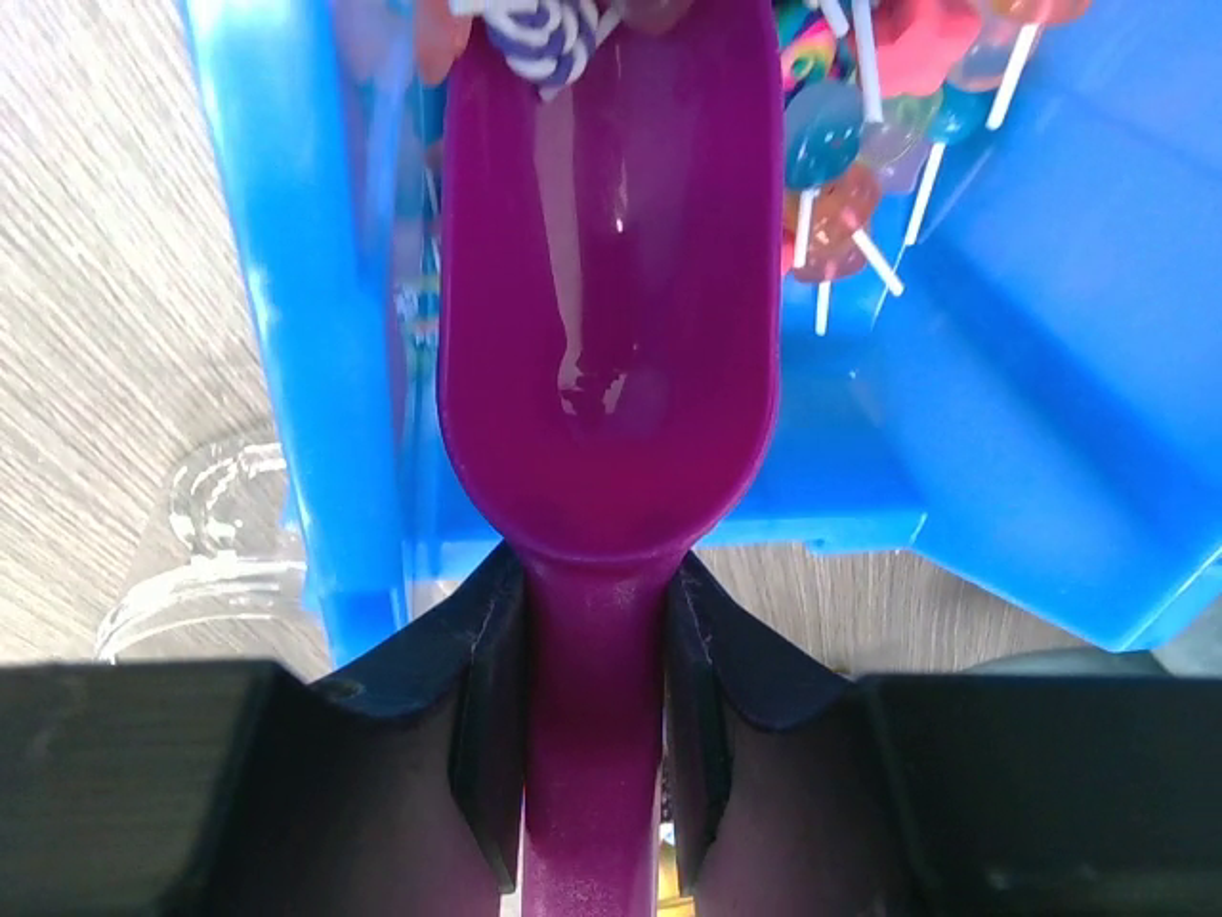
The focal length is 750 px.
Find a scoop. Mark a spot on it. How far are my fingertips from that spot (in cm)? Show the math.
Where the fingertips would meet: at (599, 548), depth ≈ 14.9 cm
Scoop: at (613, 209), depth ≈ 12.5 cm
Forward = object depth - fingertip depth = 12.5 - 14.9 = -2.4 cm
Right of the fingertips ≈ 0.3 cm
Down from the fingertips ≈ -6.0 cm
Straight-line distance = sqrt(forward^2 + right^2 + down^2) = sqrt((-2.4)^2 + 0.3^2 + (-6.0)^2) = 6.5 cm
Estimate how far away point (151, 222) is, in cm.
16.5
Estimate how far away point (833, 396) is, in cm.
20.6
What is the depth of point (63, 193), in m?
0.157
